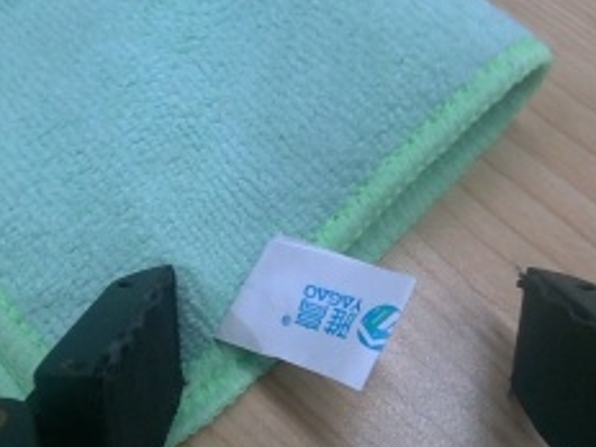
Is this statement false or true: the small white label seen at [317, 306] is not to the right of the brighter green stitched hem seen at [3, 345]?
False
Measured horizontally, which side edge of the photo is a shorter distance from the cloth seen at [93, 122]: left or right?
Left
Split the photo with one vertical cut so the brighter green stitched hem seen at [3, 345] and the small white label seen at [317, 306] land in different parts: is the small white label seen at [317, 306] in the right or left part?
Right
